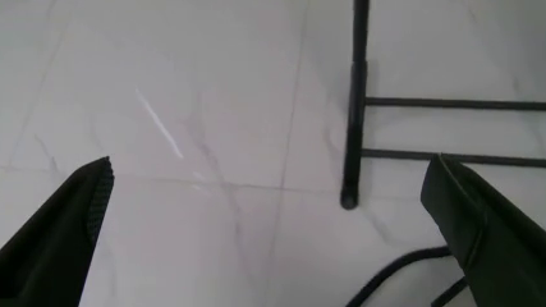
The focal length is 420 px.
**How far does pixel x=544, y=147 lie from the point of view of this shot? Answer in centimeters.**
about 96.3 cm

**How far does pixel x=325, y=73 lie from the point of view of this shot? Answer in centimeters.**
about 112.6 cm

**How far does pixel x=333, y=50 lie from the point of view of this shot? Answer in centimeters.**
about 115.5 cm

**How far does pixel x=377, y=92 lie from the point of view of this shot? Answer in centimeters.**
about 107.8 cm

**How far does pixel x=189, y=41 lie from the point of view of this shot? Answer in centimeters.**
about 123.3 cm

